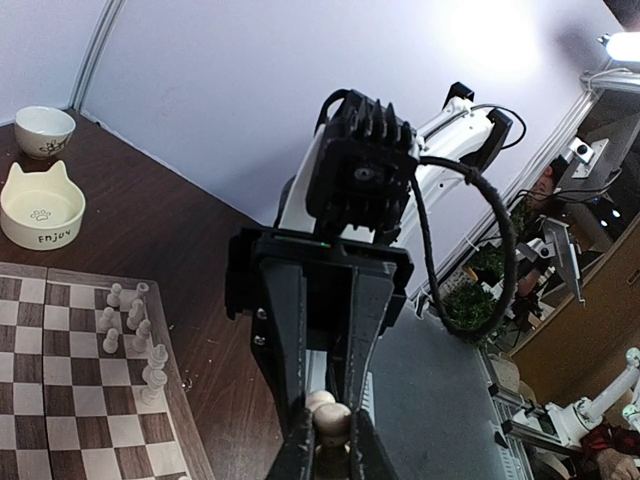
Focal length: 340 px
Going by depth from the camera, is the spot at pixel (221, 129) the nearer one relative to the spot at pixel (179, 298)? No
Depth estimate for the spot at pixel (219, 419), please. Tell me briefly. That's 0.324 m.
How far is the spot at pixel (490, 123) from me, looking through this camera? Tell me briefly. It's roughly 0.362 m from the lens.
